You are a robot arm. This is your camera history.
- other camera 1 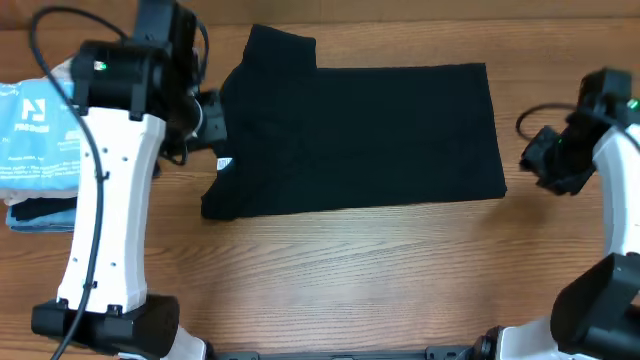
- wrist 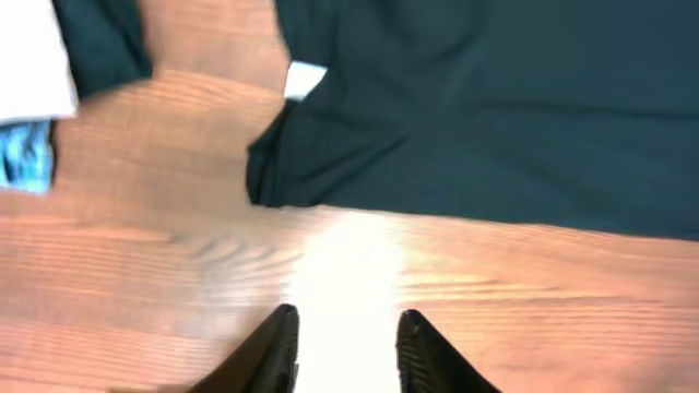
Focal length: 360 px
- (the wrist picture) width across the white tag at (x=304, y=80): 3 cm.
